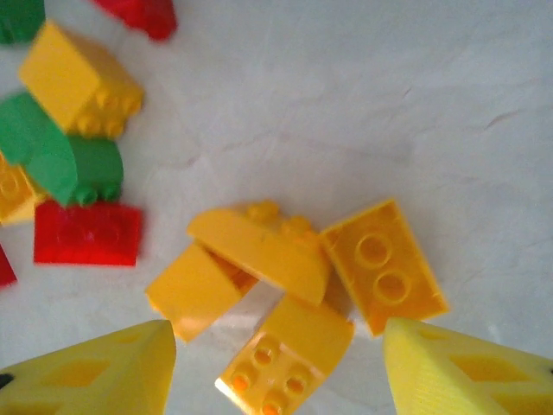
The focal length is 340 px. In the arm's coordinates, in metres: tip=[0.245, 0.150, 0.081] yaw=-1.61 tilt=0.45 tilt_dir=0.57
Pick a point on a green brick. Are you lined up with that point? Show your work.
Green brick: at (78, 169)
Spot straight below the gripper: (304, 290)
Offset right in the image ≈ -0.108 m
Offset up in the image ≈ 0.048 m
Image right, in the arm's axes = (cos(yaw), sin(yaw)) = (cos(-1.61), sin(-1.61)) = (-0.039, -0.999)
Image up, in the arm's axes = (-sin(yaw), cos(yaw)) = (0.999, -0.039)
Move = offset right · image right + offset up · image up = -0.108 · (-0.039, -0.999) + 0.048 · (0.999, -0.039) = (0.052, 0.106) m
Goal = tip + move = (0.245, 0.150) + (0.052, 0.106) = (0.297, 0.256) m
Distance to move = √(0.052² + 0.106²) = 0.118 m
Lined up (within 0.02 m)? 0.118 ≥ 0.02, so no
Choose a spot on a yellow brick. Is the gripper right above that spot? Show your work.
Yellow brick: at (87, 92)
Spot straight below the gripper: (304, 290)
Offset right in the image ≈ -0.097 m
Offset up in the image ≈ 0.081 m
Image right, in the arm's axes = (cos(yaw), sin(yaw)) = (cos(-1.61), sin(-1.61)) = (-0.039, -0.999)
Image up, in the arm's axes = (-sin(yaw), cos(yaw)) = (0.999, -0.039)
Move = offset right · image right + offset up · image up = -0.097 · (-0.039, -0.999) + 0.081 · (0.999, -0.039) = (0.085, 0.094) m
Goal = tip + move = (0.245, 0.150) + (0.085, 0.094) = (0.330, 0.244) m
Distance to move = √(0.085² + 0.094²) = 0.127 m
Lined up (within 0.02 m)? 0.127 ≥ 0.02, so no
